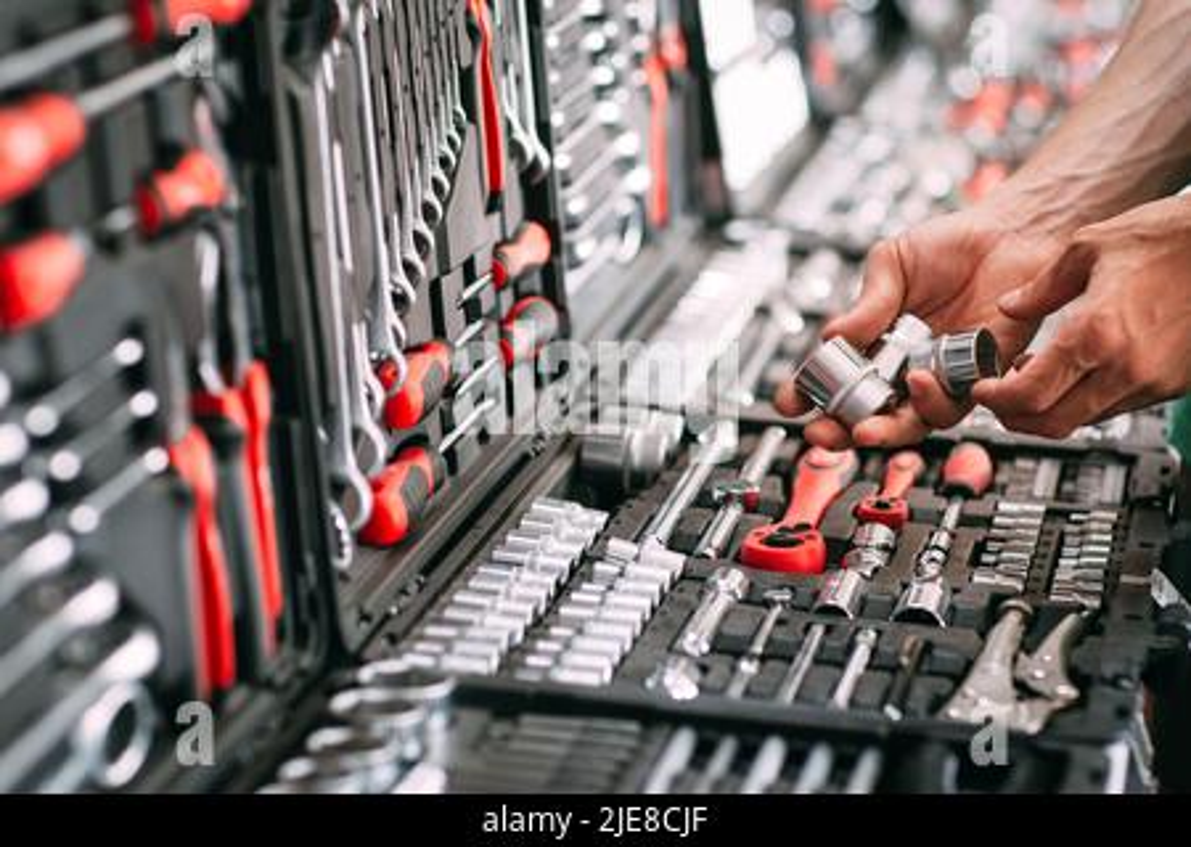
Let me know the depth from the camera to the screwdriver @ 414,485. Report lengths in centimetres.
The camera is 131.1 centimetres from the screwdriver @ 414,485.
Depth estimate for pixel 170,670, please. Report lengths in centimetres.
I'd estimate 111.1 centimetres.
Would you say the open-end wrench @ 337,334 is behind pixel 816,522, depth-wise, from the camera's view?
no
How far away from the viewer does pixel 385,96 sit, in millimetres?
It's about 1311 millimetres away.
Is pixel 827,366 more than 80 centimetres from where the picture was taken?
yes
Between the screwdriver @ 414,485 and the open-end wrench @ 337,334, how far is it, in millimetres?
Around 127 millimetres, point to point.
